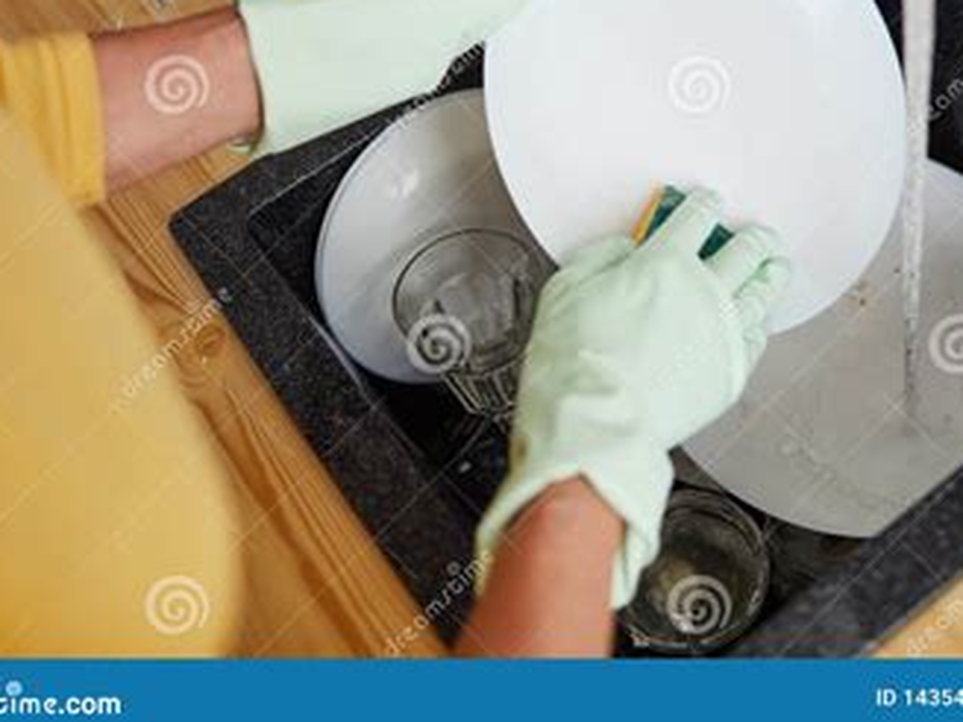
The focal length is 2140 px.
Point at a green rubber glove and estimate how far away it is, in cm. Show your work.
Location: (635, 371)
Opposite edges: (485, 576), (717, 201)
Apparent size = sqrt((717 - 485)^2 + (576 - 201)^2) = 441 px
Actual size ≈ 21.7 cm
Depth = focal length * actual size / apparent size = 2140 * 21.7 / 441 = 105.3 cm
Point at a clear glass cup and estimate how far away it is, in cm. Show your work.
Location: (471, 312)
Opposite edges: (471, 230), (471, 412)
Apparent size = 412 - 230 = 182 px
Actual size ≈ 10.1 cm
Depth = focal length * actual size / apparent size = 2140 * 10.1 / 182 = 118.8 cm
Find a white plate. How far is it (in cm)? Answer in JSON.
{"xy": [706, 77], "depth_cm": 116.3}
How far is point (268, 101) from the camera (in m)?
1.100
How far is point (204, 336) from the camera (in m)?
1.132
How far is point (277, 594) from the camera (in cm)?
105.3
